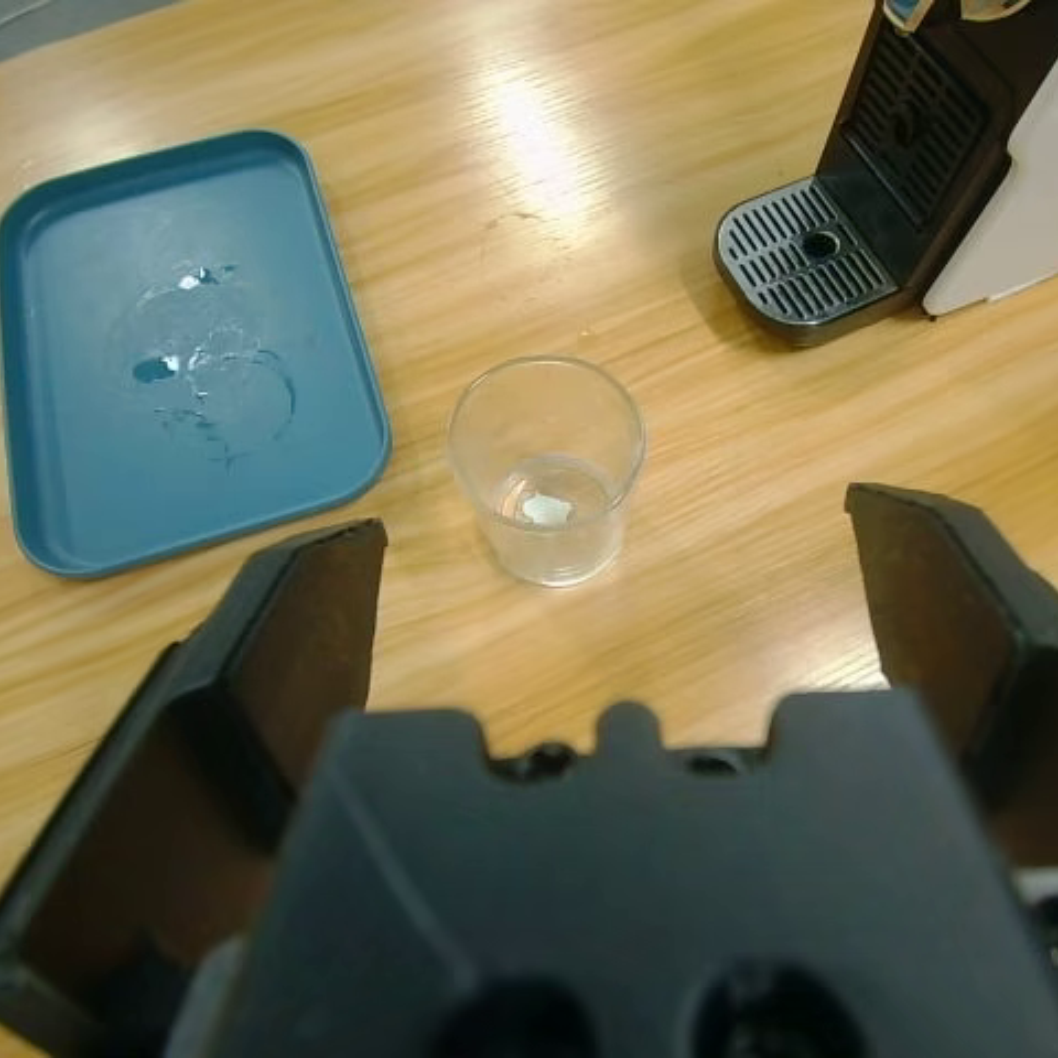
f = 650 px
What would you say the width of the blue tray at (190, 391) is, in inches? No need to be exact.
The blue tray at (190, 391): about 7 in.
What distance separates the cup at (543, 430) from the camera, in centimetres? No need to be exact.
About 33 cm.
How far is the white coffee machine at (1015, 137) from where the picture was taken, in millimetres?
It's roughly 248 mm from the lens.
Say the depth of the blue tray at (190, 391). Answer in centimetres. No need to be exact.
Somewhere near 32 cm.
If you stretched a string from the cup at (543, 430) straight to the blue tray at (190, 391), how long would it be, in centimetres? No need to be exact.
Somewhere around 18 cm.
